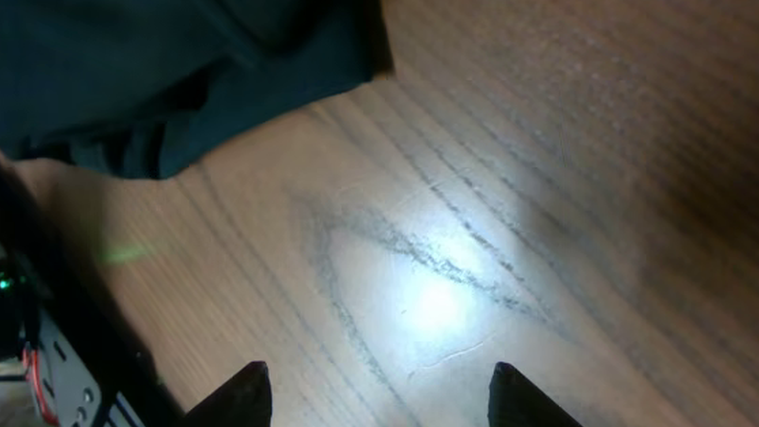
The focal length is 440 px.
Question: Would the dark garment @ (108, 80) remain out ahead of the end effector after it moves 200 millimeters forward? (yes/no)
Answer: No.

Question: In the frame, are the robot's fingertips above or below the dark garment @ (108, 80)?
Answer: The robot's fingertips appear below the dark garment @ (108, 80) in the frame.

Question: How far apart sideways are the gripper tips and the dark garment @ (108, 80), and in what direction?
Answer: It comes to 11.3 centimeters left.

